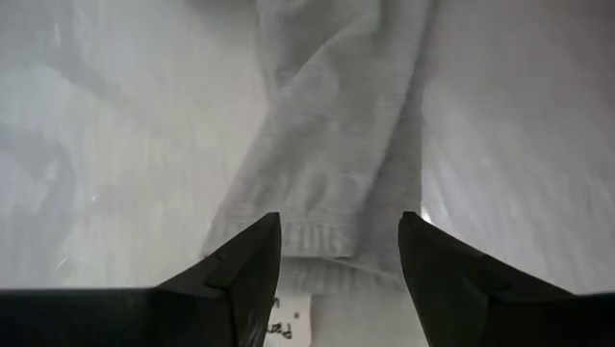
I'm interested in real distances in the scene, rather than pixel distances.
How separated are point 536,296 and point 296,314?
138 millimetres

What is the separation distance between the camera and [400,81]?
20.1cm

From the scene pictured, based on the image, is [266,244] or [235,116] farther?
[235,116]

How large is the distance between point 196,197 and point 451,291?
172 millimetres

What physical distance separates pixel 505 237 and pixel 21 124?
0.367 metres

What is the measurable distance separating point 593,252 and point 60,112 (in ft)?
1.230

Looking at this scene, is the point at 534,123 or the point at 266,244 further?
the point at 534,123

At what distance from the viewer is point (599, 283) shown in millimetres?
150

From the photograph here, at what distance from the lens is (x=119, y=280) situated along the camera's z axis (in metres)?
0.200

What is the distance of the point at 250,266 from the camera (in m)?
0.072

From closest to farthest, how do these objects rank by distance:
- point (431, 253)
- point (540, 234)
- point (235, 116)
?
point (431, 253) < point (540, 234) < point (235, 116)

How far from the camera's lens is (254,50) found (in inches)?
9.34

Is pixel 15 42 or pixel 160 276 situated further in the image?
pixel 15 42

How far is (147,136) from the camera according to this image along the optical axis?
23.1 centimetres

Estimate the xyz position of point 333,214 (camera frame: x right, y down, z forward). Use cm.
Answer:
(1.5, 2.4, 18.0)

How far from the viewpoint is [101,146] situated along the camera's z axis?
237 millimetres

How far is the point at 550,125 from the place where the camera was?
17.8 cm

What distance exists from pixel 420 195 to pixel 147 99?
0.212 metres

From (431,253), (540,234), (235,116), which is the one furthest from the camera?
(235,116)

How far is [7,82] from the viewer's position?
0.280 metres

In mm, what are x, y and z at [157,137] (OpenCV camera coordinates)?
(-111, -27, 230)

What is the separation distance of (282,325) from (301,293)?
2.0cm

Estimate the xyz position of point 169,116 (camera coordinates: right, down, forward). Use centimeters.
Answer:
(-10.3, -4.3, 23.3)
